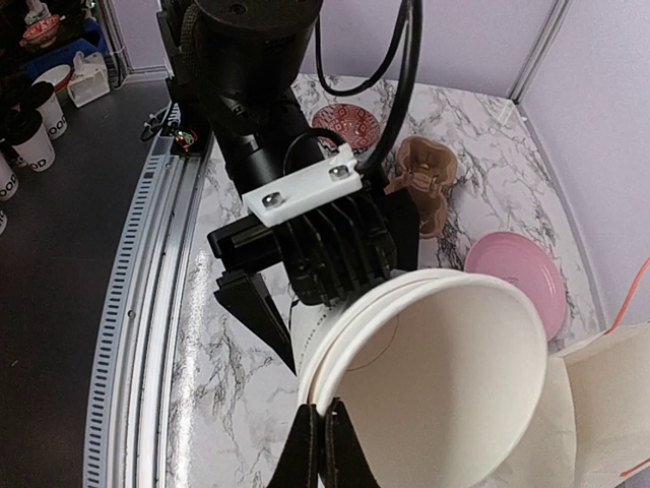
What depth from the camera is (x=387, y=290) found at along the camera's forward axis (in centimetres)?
9.3

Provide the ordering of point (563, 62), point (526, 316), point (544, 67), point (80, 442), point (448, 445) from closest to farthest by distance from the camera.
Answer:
point (526, 316) → point (448, 445) → point (80, 442) → point (563, 62) → point (544, 67)

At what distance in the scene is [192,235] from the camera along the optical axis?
0.520m

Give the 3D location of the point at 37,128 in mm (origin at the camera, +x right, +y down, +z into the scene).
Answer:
(-532, -215, 495)

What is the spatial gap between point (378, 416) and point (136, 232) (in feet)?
1.639

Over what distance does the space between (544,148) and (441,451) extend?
813mm

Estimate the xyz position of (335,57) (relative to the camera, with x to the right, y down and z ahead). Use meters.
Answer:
(0.044, -0.432, 0.746)

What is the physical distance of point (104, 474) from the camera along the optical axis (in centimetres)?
33.6

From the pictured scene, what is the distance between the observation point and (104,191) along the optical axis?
55.1cm

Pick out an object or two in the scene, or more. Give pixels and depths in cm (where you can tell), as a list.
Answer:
- pink plate (513, 280)
- inner cup (447, 377): 14.5 cm
- outer cup (312, 329)
- red patterned bowl (345, 124): 62.5 cm
- white paper bag (599, 408)

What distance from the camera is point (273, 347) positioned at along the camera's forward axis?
0.183 metres

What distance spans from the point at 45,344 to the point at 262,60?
0.535 m

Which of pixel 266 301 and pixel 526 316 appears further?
pixel 266 301

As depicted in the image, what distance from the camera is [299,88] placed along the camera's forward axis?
28.17 inches

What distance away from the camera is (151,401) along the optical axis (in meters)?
0.395

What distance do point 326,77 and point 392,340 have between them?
2.369ft

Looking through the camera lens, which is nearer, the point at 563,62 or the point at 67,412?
the point at 67,412

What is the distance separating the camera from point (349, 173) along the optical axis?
0.377 ft
